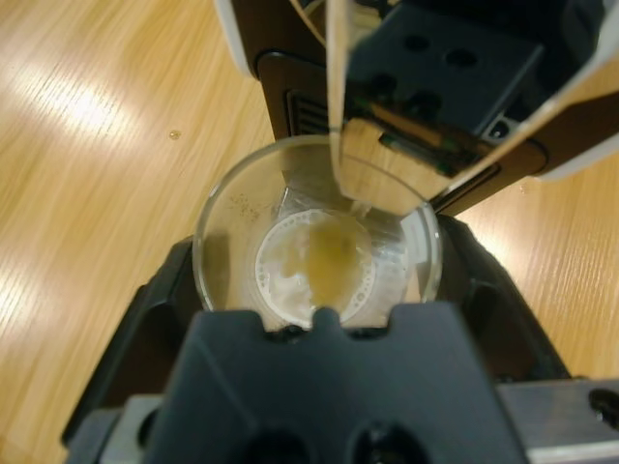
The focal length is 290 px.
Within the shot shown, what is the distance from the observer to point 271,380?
4.7 centimetres

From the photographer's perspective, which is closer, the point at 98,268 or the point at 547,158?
the point at 547,158

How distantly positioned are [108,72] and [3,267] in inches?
6.07

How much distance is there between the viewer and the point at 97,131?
200 mm

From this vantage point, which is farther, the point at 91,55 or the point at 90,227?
the point at 91,55

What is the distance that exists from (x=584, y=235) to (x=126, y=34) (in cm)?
37.0

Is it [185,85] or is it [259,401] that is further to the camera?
[185,85]

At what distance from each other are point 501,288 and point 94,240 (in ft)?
0.739

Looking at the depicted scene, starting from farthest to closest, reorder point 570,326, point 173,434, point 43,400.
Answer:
1. point 570,326
2. point 43,400
3. point 173,434

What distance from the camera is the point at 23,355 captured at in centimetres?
17.4

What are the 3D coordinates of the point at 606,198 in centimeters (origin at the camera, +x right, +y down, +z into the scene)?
(21.4, -3.8, 20.6)

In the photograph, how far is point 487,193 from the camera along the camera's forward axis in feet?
0.332

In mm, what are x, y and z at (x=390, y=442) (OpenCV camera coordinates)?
(11, 28, 42)

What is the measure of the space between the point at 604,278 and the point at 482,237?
0.302 feet

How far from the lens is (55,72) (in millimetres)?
207

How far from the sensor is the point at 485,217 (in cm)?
20.1

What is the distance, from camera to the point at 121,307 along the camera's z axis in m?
0.181

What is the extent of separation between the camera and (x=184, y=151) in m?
0.200

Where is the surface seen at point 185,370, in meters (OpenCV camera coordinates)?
(-0.022, 0.021, 0.049)

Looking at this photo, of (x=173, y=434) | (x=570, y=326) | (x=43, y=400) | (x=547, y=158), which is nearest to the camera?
(x=173, y=434)

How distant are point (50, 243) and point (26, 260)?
19 millimetres

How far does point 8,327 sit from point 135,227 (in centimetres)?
10.1

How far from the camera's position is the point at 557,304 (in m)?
0.192
